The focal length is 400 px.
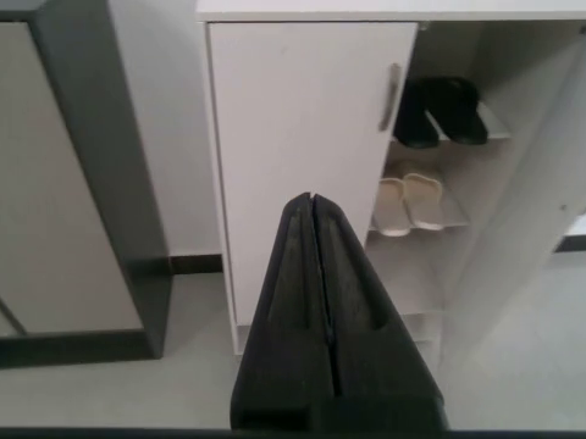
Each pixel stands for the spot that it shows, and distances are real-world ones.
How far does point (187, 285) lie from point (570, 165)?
836 mm

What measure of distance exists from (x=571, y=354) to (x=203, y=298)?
2.915 feet

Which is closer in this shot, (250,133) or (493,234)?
(250,133)

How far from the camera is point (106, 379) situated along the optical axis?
85.6cm

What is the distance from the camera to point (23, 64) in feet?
1.37

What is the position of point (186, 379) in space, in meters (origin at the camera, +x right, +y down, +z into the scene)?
(-0.235, 0.351, 0.869)

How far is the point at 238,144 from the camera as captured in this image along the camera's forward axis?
1.672ft

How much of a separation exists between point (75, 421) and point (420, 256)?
0.82m

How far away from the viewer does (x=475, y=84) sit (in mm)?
733

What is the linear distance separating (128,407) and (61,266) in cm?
36.7

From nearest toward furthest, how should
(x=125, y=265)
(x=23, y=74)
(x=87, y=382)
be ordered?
(x=23, y=74) → (x=125, y=265) → (x=87, y=382)

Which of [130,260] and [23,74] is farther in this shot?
[130,260]

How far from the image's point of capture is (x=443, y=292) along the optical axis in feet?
2.93

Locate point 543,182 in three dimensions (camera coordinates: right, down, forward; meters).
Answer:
(0.360, -0.053, 0.595)

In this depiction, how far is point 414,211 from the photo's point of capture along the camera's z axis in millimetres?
775

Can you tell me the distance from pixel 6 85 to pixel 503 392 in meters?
1.05

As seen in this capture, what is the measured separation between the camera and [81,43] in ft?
1.69

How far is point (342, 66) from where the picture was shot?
46.0 cm

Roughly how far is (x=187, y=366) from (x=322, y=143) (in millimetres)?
623

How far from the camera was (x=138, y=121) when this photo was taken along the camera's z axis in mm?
764

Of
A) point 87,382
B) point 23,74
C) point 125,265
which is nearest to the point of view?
point 23,74

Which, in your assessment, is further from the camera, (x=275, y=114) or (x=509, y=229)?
(x=509, y=229)

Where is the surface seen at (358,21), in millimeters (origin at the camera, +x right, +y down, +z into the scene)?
(67, -207, 428)
